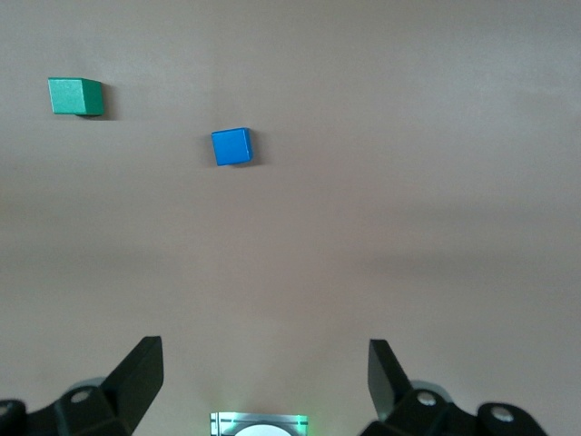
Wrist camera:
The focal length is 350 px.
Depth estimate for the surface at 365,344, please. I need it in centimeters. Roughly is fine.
65 cm
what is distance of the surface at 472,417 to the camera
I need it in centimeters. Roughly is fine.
10 cm
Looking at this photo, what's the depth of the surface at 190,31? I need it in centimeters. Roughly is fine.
52 cm
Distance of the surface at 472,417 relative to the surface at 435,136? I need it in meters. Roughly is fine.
0.52 m
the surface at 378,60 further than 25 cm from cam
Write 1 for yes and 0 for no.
1
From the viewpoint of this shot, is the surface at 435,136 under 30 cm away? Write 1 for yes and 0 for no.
0
